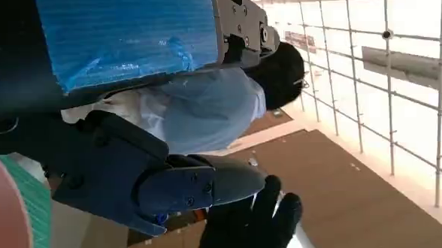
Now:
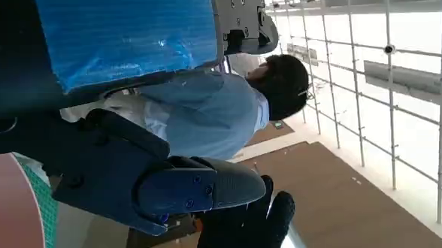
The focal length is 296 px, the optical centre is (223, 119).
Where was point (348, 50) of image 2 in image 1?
[346, 36]
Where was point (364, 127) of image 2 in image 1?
[363, 114]
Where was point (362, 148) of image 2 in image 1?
[361, 135]
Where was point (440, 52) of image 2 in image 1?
[438, 36]
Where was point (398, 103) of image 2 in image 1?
[396, 89]
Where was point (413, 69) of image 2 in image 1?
[411, 54]
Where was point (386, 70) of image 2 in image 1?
[384, 55]
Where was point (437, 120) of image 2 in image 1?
[436, 105]
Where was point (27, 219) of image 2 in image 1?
[12, 219]
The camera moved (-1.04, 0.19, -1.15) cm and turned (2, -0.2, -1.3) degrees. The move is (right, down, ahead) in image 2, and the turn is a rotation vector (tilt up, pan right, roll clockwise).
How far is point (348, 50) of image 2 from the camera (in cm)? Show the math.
Same point in image 1: (346, 36)
Lens distortion: small
Without the rotation = (346, 36) rotated by (-2, 0.2, 1.3) degrees = (348, 50)
Disparity in x = 348 − 348 = 0 px, too small to triangulate
Depth ≈ 359.6 cm
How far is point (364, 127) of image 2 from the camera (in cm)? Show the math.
Same point in image 1: (363, 114)
Lens distortion: small
Without the rotation = (363, 114) rotated by (-2, 0.2, 1.3) degrees = (364, 128)
Disparity in y = 128 − 127 = 1 px, too small to triangulate
Depth ≈ 375.8 cm
